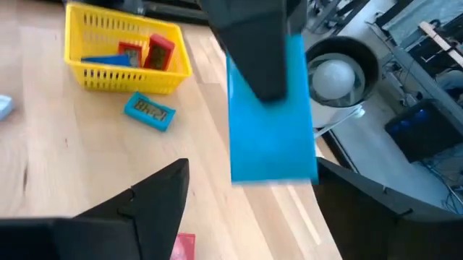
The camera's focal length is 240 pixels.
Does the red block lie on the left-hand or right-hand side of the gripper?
left

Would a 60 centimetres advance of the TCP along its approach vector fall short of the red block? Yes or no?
no

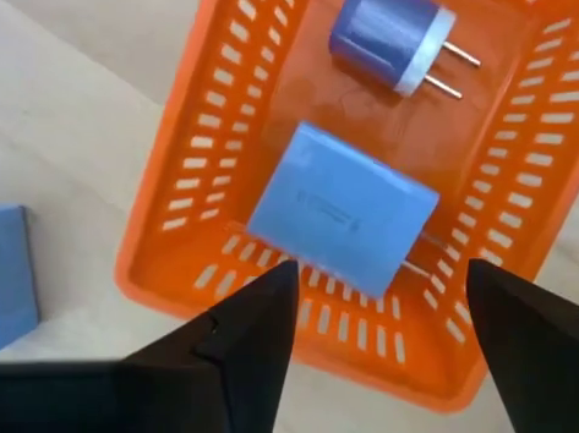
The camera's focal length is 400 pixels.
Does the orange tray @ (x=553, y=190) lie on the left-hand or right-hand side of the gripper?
right

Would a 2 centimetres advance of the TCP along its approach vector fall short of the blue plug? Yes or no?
yes

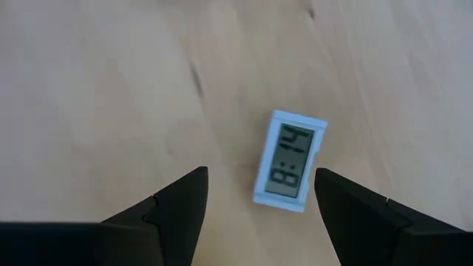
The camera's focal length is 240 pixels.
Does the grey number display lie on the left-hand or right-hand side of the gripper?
right

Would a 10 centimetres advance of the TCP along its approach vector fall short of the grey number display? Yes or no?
no

